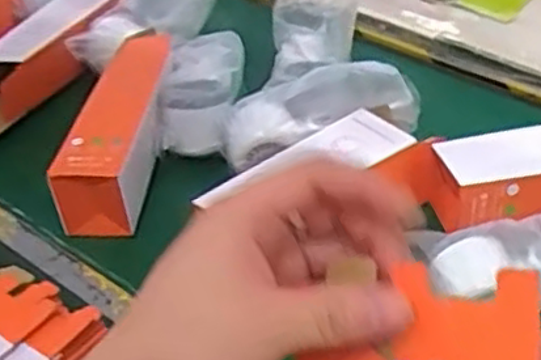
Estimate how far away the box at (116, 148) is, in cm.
69.7
